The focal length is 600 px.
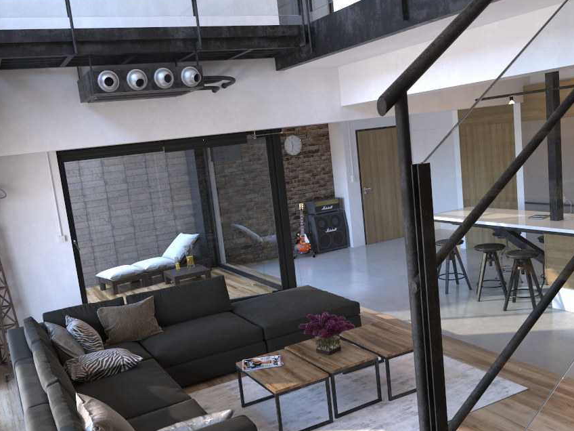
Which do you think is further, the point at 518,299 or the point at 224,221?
the point at 224,221

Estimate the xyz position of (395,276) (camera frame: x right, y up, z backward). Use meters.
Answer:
(1.56, -0.88, -8.60)

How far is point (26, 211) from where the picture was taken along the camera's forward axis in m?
5.96

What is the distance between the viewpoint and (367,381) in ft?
15.2

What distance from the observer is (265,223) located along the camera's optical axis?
7.42 m

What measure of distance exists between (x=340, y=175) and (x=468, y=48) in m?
5.92

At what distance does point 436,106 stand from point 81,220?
463 cm

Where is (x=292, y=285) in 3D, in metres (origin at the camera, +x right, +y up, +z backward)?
(0.06, -0.88, -7.53)

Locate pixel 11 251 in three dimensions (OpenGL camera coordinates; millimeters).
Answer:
(-2713, -358, -5918)

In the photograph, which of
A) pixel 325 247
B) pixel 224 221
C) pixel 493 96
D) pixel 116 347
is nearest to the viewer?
pixel 493 96

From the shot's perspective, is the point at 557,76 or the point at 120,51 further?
the point at 120,51

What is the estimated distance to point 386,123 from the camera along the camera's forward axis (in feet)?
36.9

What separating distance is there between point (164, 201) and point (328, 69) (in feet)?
8.10

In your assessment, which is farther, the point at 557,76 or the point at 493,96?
the point at 557,76

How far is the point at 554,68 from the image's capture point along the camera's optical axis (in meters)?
1.24

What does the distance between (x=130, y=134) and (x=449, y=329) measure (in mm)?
5287

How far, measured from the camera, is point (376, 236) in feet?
37.1

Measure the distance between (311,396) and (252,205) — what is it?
10.9 feet

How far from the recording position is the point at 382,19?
195 inches

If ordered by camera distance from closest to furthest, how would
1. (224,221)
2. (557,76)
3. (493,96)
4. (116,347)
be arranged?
(493,96) < (557,76) < (116,347) < (224,221)

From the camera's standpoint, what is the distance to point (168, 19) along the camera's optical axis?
650 cm

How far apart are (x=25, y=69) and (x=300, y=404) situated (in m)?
3.86

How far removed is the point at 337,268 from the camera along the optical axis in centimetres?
952
